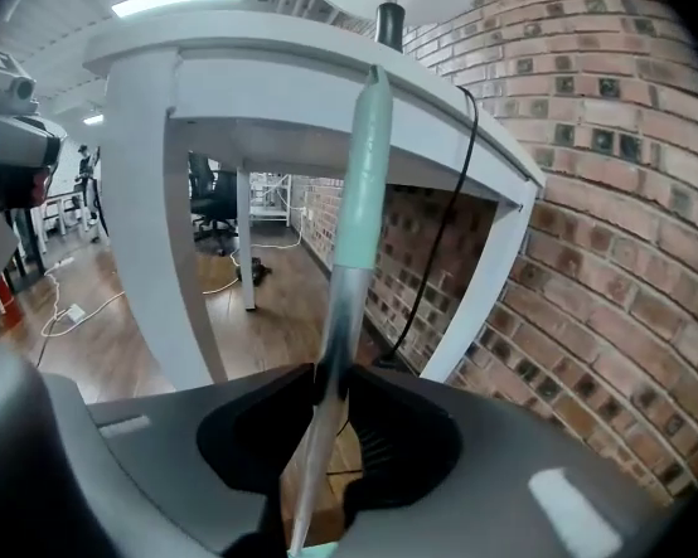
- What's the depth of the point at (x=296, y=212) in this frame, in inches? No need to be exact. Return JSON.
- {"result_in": 87}
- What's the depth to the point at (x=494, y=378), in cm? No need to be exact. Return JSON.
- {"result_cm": 39}
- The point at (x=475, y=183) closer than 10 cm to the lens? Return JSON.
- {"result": false}
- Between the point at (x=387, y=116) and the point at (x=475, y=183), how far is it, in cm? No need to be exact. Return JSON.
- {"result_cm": 19}
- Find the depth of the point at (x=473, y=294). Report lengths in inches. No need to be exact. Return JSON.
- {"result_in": 14}
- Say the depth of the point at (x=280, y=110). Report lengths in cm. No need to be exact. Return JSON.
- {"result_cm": 9}
